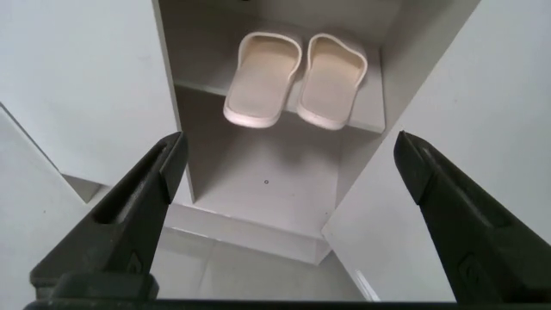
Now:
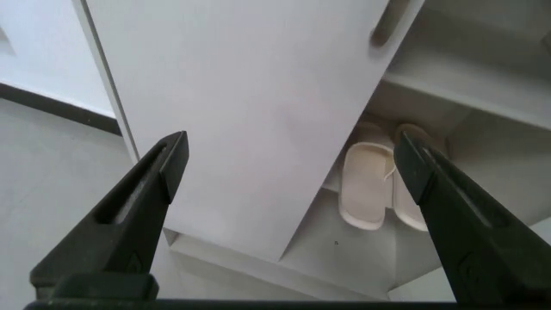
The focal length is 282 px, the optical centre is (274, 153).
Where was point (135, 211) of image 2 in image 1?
on the gripper
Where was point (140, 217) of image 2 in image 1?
on the gripper
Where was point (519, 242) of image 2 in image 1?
on the gripper
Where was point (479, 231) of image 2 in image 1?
on the gripper
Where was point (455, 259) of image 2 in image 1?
on the gripper
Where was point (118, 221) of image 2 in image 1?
on the gripper
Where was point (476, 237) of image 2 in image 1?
on the gripper
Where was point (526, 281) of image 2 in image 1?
on the gripper
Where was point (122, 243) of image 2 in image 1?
on the gripper
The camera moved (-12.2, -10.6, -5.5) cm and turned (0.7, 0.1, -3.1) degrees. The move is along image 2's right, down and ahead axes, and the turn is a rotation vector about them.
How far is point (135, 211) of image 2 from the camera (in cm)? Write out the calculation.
In image 1: it moves with the camera, so can't triangulate
Estimated depth: about 7.7 cm
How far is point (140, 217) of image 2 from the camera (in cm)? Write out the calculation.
In image 1: it moves with the camera, so can't triangulate
Estimated depth: about 8.0 cm
